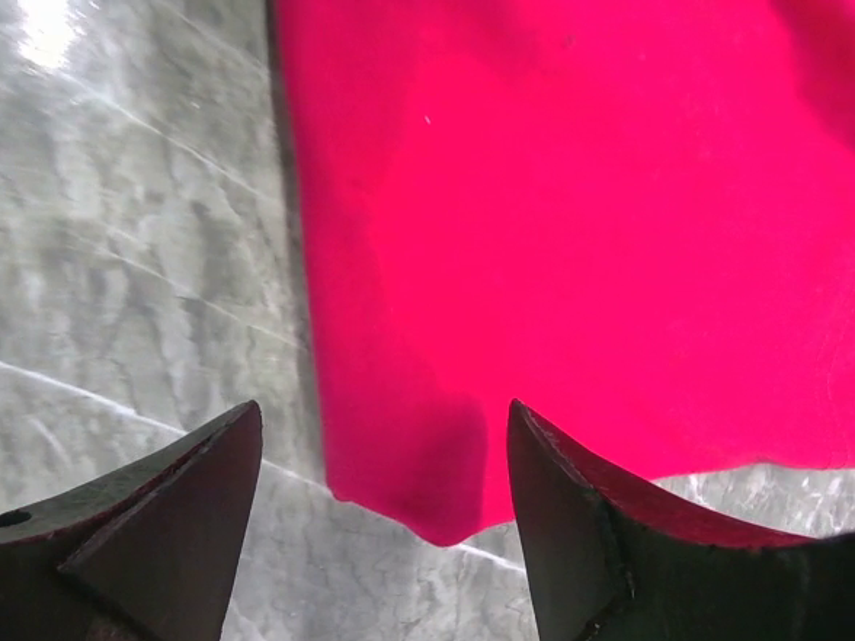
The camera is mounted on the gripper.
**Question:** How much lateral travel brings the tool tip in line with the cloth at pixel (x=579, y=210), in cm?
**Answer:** 6.2 to the right

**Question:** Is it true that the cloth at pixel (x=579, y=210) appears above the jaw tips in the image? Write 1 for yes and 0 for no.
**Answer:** 1

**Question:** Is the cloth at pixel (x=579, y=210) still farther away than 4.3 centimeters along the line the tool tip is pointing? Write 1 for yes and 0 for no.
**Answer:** 1

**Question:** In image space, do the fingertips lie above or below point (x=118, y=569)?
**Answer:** above

